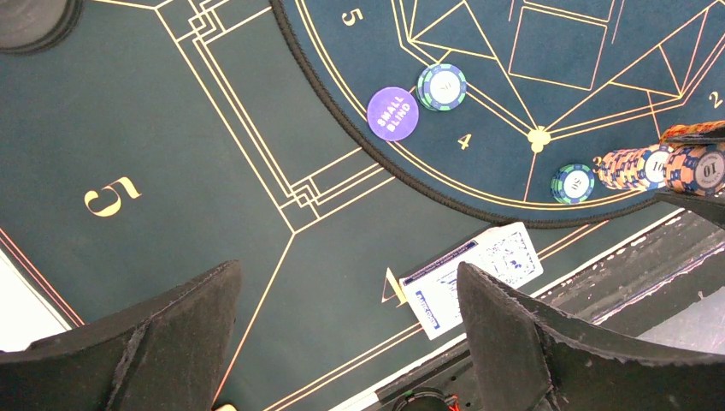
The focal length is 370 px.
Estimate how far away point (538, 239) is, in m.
0.387
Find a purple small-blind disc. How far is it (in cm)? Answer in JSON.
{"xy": [391, 106], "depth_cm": 32.8}
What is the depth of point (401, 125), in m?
0.333
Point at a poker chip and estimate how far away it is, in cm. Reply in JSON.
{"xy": [572, 181], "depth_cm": 36.3}
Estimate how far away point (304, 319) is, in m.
0.369
